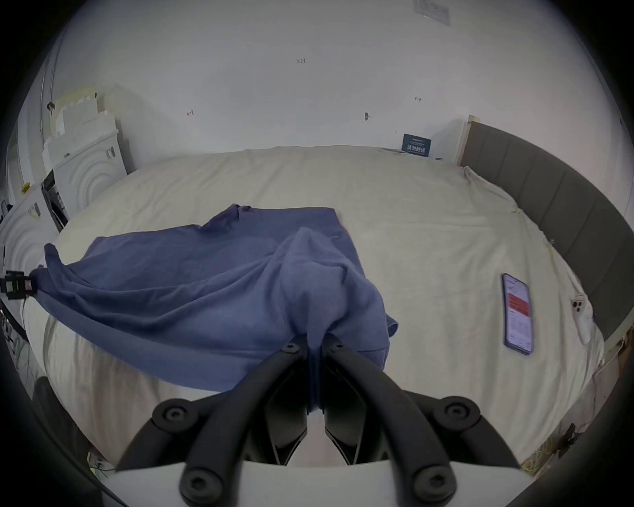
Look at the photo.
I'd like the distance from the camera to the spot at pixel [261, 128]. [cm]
85.0
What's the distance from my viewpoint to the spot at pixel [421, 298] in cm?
23.7
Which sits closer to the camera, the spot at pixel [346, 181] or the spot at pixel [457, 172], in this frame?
spot at pixel [346, 181]
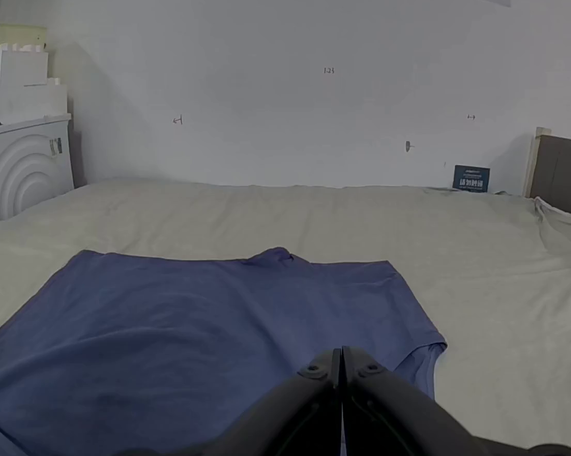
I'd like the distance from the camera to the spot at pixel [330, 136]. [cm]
112.5
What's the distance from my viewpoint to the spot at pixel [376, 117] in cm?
106.9
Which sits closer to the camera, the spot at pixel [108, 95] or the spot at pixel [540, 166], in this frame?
spot at pixel [540, 166]
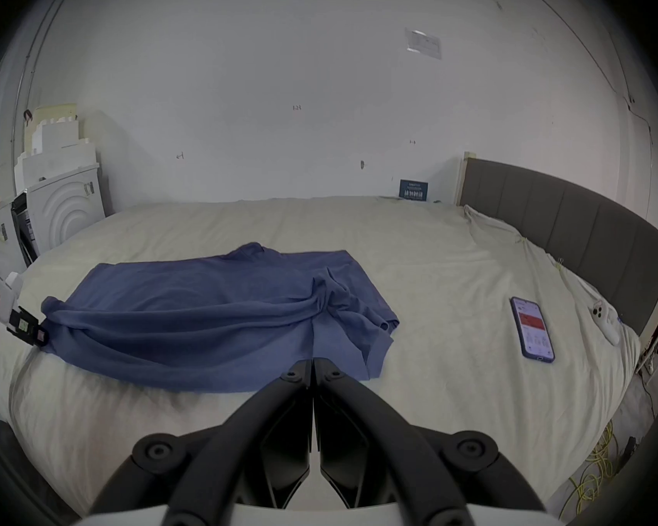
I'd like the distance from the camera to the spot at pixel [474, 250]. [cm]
53.6
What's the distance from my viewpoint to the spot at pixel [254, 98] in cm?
83.8
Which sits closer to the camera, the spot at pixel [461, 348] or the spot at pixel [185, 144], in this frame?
spot at pixel [461, 348]
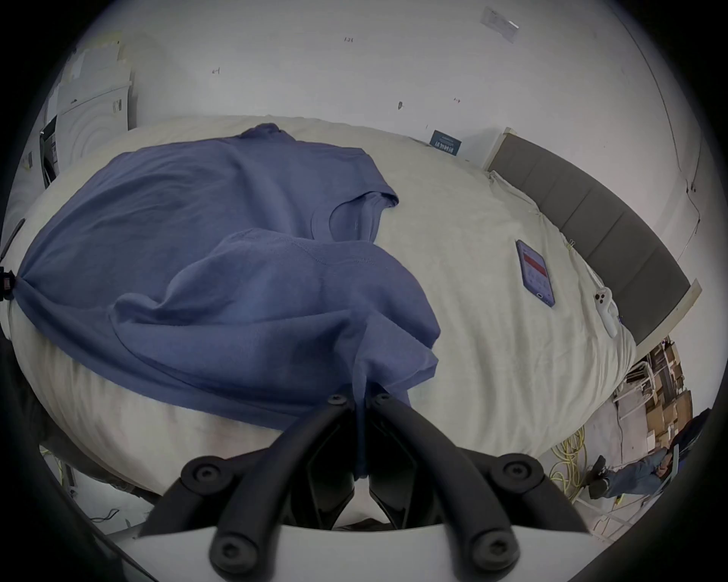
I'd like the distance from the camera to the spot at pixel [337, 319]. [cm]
12.9
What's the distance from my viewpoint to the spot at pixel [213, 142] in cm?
28.7
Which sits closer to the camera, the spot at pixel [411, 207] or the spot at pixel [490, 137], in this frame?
spot at pixel [411, 207]
